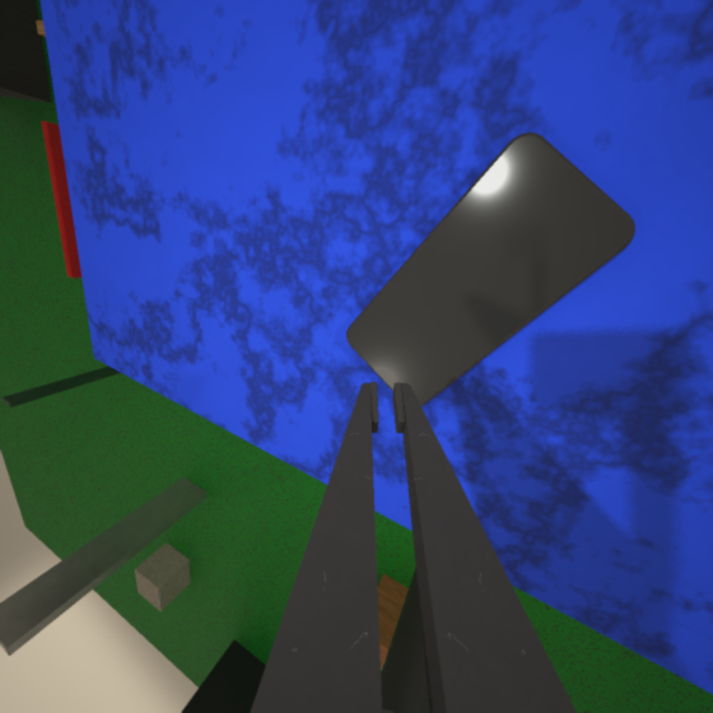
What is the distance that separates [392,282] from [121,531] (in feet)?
7.41

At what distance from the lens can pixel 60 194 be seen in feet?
4.25

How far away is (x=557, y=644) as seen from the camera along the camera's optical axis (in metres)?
1.30

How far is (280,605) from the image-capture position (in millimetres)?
2111

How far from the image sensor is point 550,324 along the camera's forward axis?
0.611 feet

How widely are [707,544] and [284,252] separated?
12.69 inches

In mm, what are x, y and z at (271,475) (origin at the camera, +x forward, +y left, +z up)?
(1764, 460, -647)

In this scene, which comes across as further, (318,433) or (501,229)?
(318,433)

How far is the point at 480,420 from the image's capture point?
0.22m

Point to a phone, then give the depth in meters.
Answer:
(489, 268), 0.184 meters

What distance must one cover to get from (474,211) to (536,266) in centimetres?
4.5

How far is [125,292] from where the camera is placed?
1.153ft

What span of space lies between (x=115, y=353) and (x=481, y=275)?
0.42m

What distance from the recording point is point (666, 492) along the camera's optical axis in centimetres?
18.6

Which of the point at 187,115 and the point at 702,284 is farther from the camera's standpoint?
the point at 187,115

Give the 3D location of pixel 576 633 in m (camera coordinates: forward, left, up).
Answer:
(1.248, -0.844, -1.064)

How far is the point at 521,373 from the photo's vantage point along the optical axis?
0.660 ft
